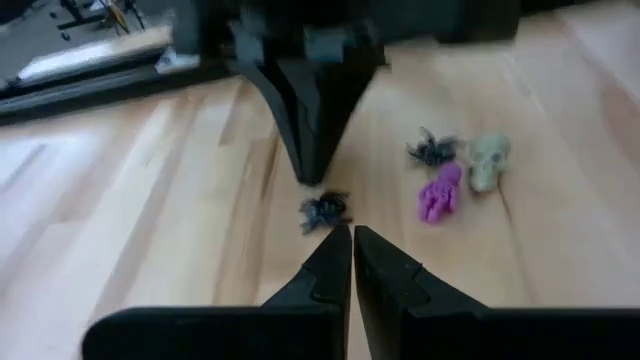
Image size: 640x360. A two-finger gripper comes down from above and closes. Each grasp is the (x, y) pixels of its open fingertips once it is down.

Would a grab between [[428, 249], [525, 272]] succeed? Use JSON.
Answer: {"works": false, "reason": "misses"}

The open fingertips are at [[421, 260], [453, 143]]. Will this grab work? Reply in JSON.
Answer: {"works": true}

